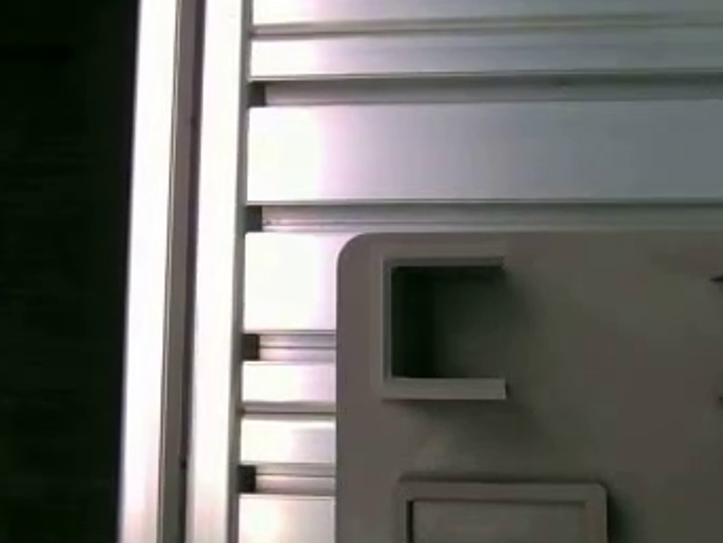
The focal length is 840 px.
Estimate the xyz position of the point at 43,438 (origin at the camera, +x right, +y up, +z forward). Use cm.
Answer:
(-39.2, -20.6, 103.6)

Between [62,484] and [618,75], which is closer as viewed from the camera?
[618,75]

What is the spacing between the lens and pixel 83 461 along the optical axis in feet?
3.36

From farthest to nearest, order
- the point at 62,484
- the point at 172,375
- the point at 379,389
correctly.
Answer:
the point at 62,484 → the point at 172,375 → the point at 379,389

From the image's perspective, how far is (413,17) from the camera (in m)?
0.26

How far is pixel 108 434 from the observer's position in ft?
3.35

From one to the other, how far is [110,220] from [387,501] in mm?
885

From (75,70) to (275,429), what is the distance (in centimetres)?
95.0

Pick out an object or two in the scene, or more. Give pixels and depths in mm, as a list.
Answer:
- grey tray (656, 438): 232 mm

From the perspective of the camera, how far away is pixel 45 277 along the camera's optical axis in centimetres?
105.7

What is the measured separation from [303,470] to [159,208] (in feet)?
0.30

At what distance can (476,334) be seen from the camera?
24.1cm

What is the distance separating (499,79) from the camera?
25.5cm

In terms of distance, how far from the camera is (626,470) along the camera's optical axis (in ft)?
0.76

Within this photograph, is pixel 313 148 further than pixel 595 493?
Yes

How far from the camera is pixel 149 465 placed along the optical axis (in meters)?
0.25

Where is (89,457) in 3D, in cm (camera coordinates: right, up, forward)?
(-33.1, -22.7, 102.3)

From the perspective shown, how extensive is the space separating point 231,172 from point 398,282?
7.3 centimetres
